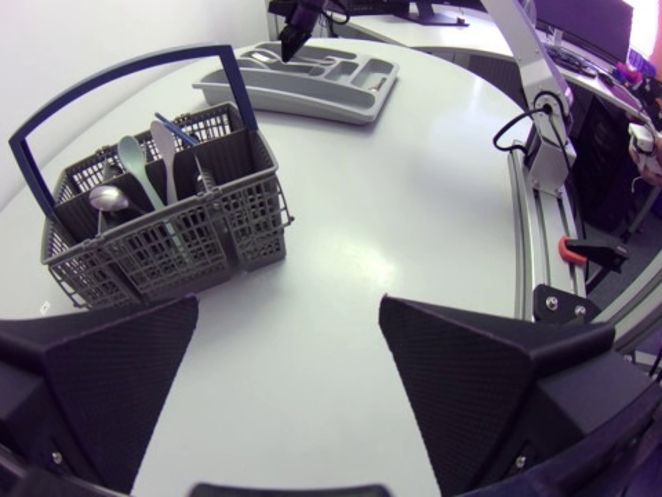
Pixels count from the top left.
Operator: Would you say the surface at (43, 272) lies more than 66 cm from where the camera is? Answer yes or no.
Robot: no
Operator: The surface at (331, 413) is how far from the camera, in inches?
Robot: around 9.2 in
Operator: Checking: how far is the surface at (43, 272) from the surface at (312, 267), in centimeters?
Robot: around 37.7 cm
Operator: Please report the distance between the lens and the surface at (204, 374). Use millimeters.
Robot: around 247 mm
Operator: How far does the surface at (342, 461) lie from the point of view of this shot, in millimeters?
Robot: around 208 mm
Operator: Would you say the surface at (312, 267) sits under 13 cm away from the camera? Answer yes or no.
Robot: no
